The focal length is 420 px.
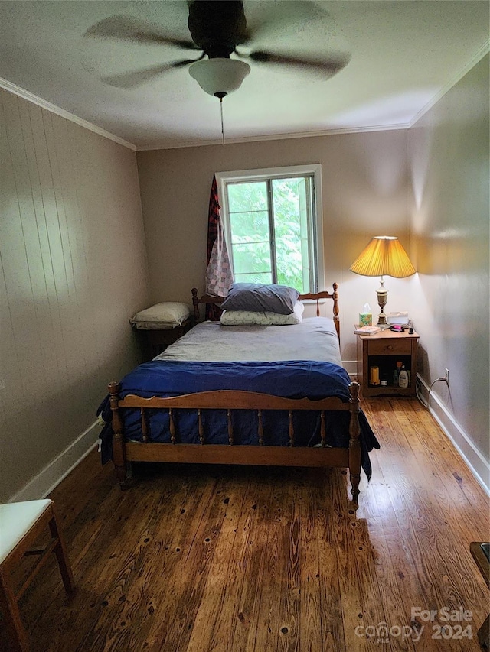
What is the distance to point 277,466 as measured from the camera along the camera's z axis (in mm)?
2562

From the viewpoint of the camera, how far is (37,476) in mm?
2461

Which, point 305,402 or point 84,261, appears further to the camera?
point 84,261

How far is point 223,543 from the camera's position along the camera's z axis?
2.01 m

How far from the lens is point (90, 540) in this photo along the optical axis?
2.08 metres

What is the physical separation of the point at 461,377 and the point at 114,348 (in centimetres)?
262

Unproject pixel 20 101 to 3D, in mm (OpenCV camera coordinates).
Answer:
(-1313, -1315, 2432)

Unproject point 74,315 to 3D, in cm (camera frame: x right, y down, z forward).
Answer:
(-120, -8, 292)

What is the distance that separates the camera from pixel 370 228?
3928mm

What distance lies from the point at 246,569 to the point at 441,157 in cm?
285

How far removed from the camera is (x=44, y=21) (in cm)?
172

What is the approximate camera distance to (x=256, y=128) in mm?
3607

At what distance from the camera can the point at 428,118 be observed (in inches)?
124

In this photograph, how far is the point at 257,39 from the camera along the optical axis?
1.96 m

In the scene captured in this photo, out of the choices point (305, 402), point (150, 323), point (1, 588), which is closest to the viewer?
point (1, 588)

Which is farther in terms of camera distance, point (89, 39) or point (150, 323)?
point (150, 323)

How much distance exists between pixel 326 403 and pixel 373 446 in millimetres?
385

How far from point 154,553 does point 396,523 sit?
120 centimetres

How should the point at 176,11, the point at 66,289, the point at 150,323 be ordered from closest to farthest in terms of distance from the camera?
the point at 176,11 < the point at 66,289 < the point at 150,323

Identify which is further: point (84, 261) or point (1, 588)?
point (84, 261)

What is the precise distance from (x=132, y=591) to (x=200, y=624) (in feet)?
1.15

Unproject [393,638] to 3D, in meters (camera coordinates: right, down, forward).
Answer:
(0.53, 1.12, 1.49)

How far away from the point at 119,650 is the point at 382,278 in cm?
340
